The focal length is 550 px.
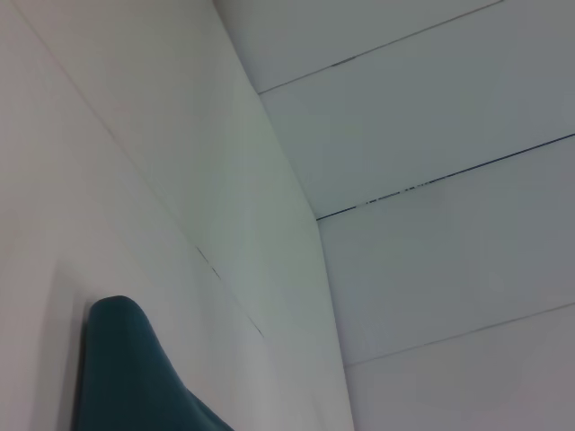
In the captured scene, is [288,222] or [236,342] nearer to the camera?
[236,342]

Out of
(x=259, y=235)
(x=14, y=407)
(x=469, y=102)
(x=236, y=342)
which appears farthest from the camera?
(x=469, y=102)

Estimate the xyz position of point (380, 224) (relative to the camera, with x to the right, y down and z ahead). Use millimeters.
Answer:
(226, 13, 1255)

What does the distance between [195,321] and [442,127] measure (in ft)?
2.87

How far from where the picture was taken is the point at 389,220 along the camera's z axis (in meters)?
1.25

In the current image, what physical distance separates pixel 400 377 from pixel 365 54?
60.8cm

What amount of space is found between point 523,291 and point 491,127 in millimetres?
358

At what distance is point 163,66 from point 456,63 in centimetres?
68.7

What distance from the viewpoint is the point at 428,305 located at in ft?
3.61

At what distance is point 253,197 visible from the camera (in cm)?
77.3

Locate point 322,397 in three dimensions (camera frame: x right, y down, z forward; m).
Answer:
(0.059, 0.261, 0.804)

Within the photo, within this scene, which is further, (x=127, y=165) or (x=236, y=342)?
(x=236, y=342)

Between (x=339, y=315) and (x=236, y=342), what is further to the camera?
(x=339, y=315)

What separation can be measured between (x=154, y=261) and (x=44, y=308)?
13.4cm

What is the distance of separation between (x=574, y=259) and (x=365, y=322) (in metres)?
0.41

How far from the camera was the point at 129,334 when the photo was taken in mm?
288

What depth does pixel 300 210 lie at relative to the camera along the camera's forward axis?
44.57 inches

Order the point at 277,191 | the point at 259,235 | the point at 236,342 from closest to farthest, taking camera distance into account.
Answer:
the point at 236,342, the point at 259,235, the point at 277,191

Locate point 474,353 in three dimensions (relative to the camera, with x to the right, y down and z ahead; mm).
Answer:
(352, 246, 1009)

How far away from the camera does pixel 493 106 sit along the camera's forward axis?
113.9 centimetres

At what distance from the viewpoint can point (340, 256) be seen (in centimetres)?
124.6

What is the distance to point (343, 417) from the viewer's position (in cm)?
92.0

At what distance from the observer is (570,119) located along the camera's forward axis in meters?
1.18
